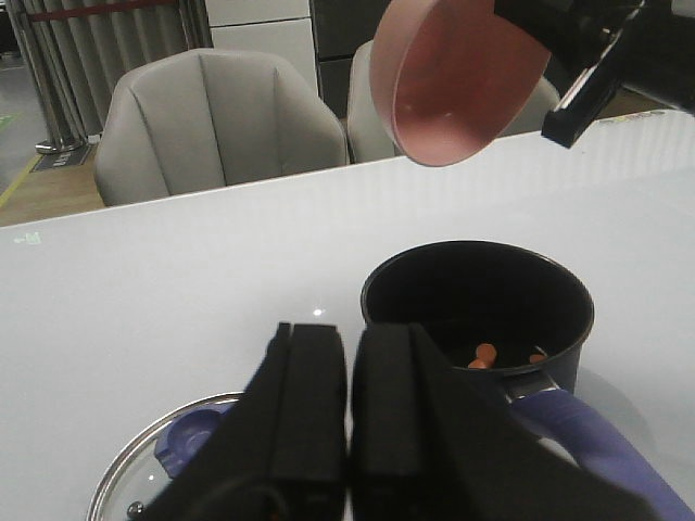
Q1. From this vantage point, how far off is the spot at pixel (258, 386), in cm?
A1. 9 centimetres.

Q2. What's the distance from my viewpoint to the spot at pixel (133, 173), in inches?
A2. 40 inches.

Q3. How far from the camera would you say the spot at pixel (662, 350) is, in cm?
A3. 46 centimetres.

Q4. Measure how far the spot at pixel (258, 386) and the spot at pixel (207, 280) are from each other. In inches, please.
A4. 22 inches.

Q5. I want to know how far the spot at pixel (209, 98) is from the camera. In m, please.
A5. 1.13 metres.

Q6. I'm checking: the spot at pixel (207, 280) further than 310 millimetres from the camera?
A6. Yes.

